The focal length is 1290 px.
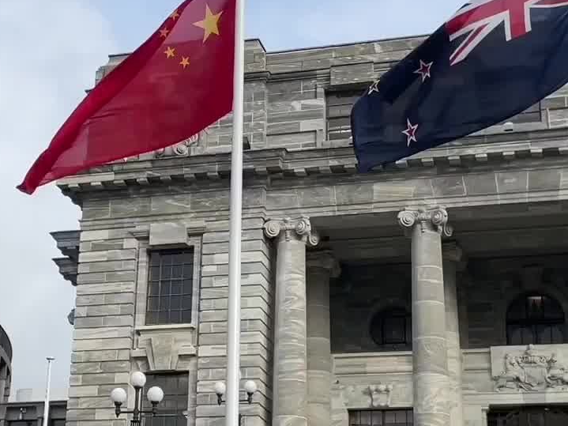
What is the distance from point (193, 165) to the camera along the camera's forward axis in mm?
40254

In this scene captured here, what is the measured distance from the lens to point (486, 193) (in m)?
38.3

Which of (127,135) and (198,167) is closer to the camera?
(127,135)

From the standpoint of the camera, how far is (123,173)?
40.6 meters

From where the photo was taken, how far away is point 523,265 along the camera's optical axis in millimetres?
42305

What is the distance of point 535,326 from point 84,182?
15.1 metres

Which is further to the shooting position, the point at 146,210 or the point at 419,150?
the point at 146,210

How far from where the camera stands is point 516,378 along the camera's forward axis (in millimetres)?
40089

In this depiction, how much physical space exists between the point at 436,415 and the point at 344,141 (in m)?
8.99

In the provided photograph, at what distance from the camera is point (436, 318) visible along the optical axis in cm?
3790

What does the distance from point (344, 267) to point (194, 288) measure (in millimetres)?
6425

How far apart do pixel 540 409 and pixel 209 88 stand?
24.8m

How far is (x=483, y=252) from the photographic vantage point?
42.2 m

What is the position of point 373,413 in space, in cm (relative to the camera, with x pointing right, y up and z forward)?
(278, -628, 4091)

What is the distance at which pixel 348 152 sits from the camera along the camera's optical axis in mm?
39481

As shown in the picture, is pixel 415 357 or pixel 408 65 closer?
pixel 408 65

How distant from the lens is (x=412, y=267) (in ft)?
128

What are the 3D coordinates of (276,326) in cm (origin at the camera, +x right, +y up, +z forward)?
(-25, -341, 3896)

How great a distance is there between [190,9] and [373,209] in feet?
68.5

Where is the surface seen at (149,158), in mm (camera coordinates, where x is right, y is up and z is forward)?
(-4263, 1729, 40815)

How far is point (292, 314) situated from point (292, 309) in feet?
0.54
